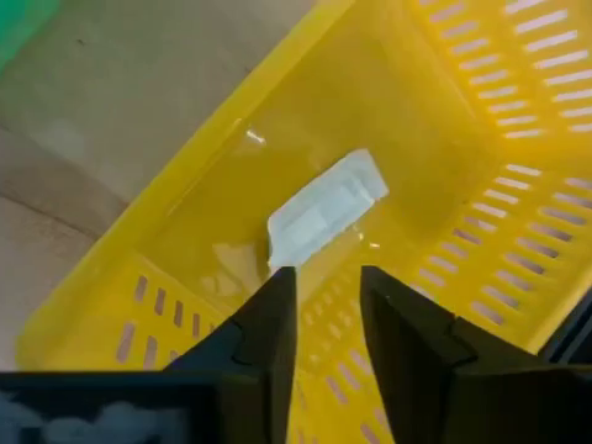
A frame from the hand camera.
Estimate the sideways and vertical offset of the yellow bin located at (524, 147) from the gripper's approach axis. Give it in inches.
You'd move 3.0 inches to the right and 1.1 inches up.
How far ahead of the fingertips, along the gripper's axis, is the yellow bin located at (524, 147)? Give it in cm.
Estimated 6.1 centimetres.
